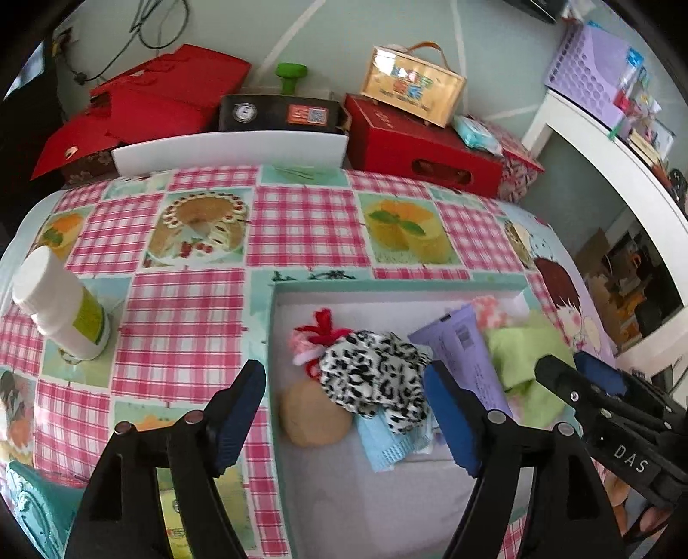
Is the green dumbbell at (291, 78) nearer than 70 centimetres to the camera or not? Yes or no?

Yes.

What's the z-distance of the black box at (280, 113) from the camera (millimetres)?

316 millimetres.

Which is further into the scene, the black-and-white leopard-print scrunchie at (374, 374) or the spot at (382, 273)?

The spot at (382, 273).

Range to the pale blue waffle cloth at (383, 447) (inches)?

6 inches.

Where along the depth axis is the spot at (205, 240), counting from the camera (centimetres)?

24 centimetres.

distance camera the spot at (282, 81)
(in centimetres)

46 centimetres.

